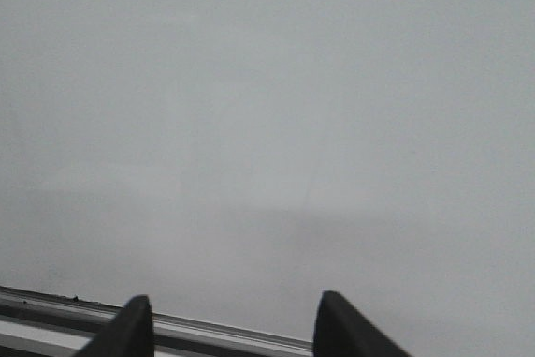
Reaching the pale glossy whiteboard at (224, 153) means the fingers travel 0.7cm left, 0.5cm up and 15.8cm forward.
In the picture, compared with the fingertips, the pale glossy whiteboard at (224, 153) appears higher.
